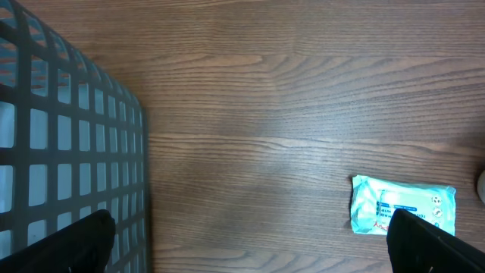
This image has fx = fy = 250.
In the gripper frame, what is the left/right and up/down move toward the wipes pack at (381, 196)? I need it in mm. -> right by 177, down by 134
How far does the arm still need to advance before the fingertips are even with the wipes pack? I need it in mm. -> 179
